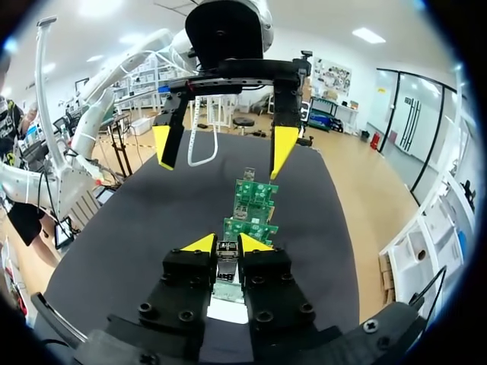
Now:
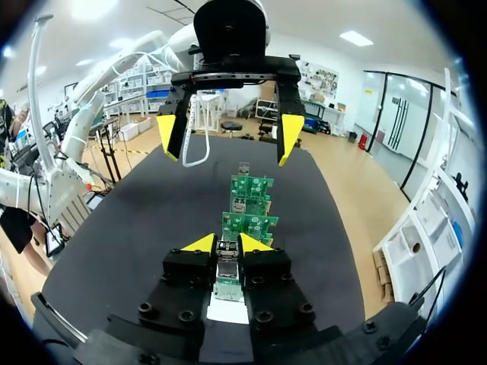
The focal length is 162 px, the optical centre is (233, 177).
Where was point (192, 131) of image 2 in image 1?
[204, 126]
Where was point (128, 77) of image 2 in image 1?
[139, 73]
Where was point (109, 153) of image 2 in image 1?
[120, 148]
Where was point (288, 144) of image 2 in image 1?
[280, 157]
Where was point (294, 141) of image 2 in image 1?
[288, 152]
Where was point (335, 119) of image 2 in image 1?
[348, 117]
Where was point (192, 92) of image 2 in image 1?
[189, 98]
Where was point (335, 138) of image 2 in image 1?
[347, 137]
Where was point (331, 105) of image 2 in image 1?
[344, 103]
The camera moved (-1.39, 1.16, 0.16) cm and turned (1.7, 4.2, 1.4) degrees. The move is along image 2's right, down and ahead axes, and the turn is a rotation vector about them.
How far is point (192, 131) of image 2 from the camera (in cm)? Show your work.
Same point in image 1: (204, 126)
Lens distortion: small
Without the rotation = (204, 126) rotated by (-1.7, -4.2, -1.4) degrees = (191, 131)
Shift in x = 191 − 192 = -1 px, too small to triangulate
Depth by eye ≈ 295.6 cm
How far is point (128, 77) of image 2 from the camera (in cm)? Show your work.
Same point in image 1: (139, 73)
Lens distortion: too large to triangulate
Depth by eye ≈ 356.3 cm
